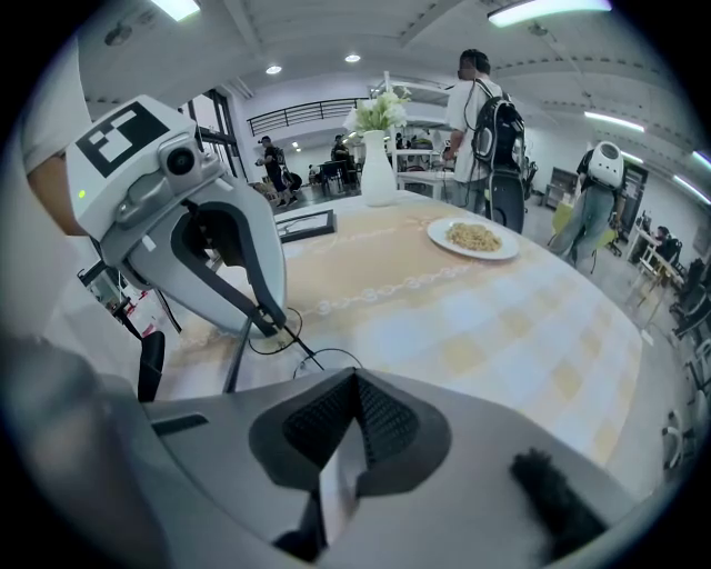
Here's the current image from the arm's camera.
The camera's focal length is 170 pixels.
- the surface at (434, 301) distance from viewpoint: 15.9 cm.
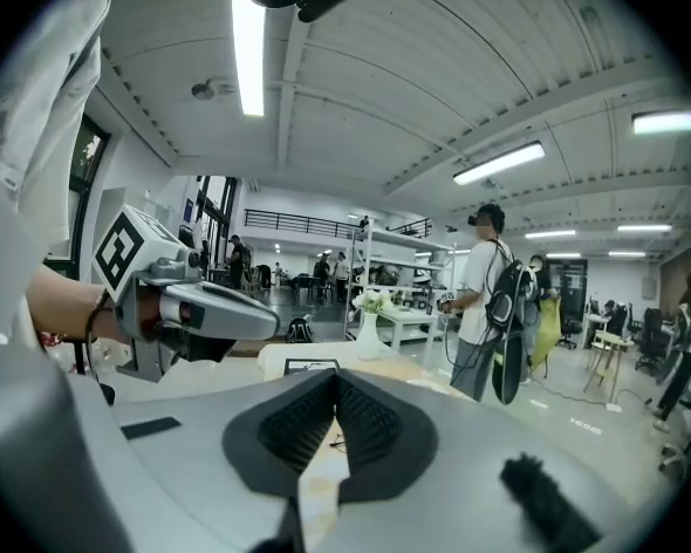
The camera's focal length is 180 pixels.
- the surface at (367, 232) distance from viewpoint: 260.2 cm.
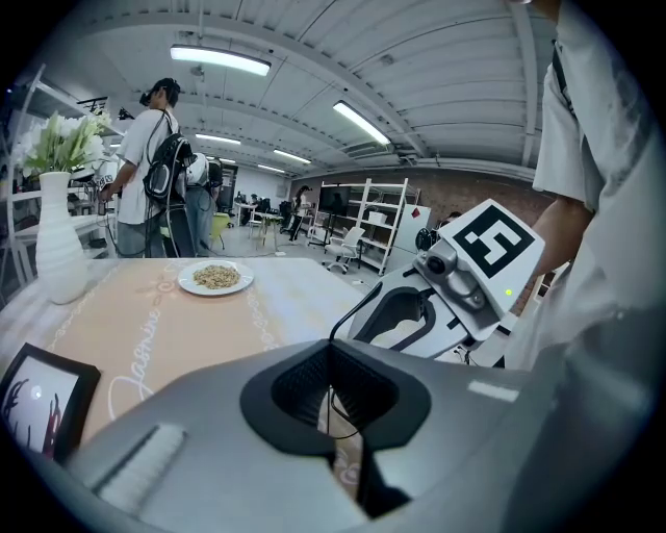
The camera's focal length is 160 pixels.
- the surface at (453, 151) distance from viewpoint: 233.8 cm.
